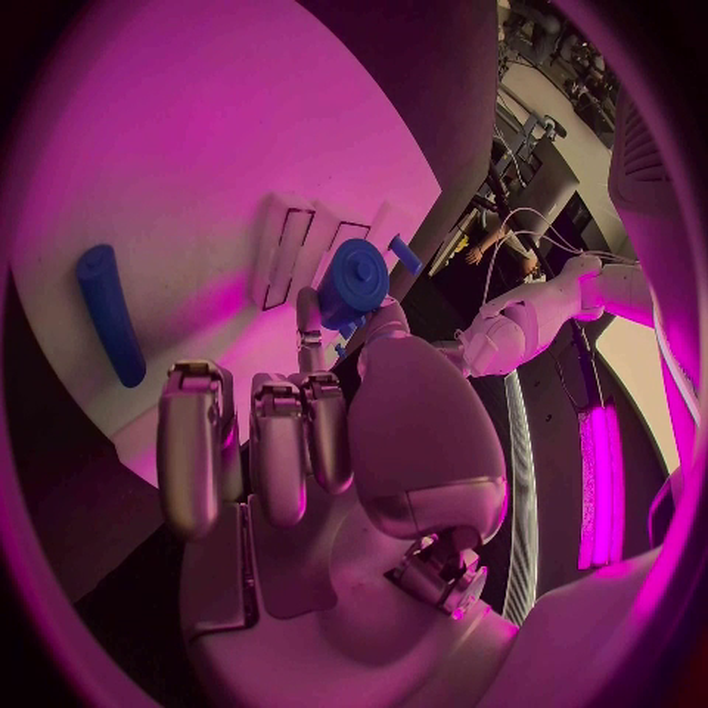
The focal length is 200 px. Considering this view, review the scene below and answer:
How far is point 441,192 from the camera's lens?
0.843 ft

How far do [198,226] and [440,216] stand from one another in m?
0.425

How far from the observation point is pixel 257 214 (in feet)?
0.264

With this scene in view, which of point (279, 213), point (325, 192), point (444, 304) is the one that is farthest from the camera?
point (444, 304)

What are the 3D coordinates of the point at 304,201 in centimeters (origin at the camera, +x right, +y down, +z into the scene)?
(-2.3, -6.4, 9.1)

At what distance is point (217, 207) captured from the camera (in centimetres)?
6.2

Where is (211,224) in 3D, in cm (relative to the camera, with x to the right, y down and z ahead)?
(-5.7, -4.3, 6.5)

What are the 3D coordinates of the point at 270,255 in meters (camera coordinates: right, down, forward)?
(-0.040, -0.041, 0.095)

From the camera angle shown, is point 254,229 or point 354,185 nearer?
point 254,229

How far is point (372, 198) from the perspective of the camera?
143 mm

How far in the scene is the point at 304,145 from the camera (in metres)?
0.072

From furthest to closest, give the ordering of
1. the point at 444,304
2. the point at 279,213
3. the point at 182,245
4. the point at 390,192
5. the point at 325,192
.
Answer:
the point at 444,304
the point at 390,192
the point at 325,192
the point at 279,213
the point at 182,245

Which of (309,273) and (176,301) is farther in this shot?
(309,273)

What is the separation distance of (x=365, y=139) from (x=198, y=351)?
14.5 centimetres

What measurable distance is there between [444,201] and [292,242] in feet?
1.128

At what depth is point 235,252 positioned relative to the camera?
85 millimetres

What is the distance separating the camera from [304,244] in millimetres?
104

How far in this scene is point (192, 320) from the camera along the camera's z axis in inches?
3.39

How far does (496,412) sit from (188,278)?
9.727ft

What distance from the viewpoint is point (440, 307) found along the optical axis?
213.0cm

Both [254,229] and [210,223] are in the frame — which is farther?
[254,229]

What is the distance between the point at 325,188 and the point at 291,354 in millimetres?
163

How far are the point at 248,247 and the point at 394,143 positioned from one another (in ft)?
0.386
